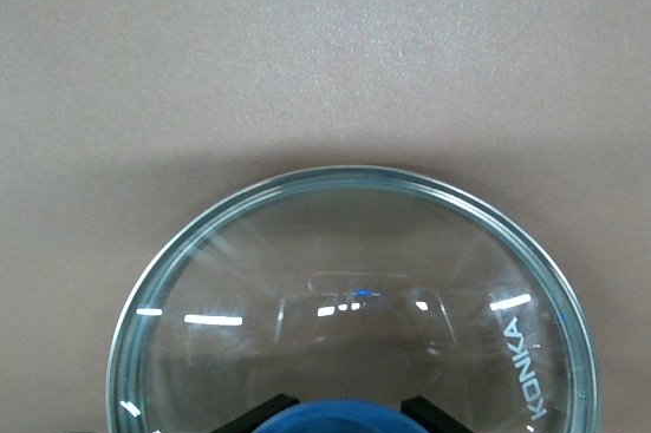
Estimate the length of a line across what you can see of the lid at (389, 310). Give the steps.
Actual size ≈ 16.2 cm
Opposite edges: (124, 307), (581, 313)
Apparent size = √((581 − 124)² + (313 − 307)²) = 457 px
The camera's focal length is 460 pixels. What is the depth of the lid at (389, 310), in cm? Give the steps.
Distance = focal length × actual size / apparent size = 460 × 16.2 / 457 = 16.3 cm
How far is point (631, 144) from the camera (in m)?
0.16
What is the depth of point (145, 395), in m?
0.17
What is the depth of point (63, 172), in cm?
15.0
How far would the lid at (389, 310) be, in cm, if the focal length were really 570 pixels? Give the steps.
Distance = focal length × actual size / apparent size = 570 × 16.2 / 457 = 20.2 cm
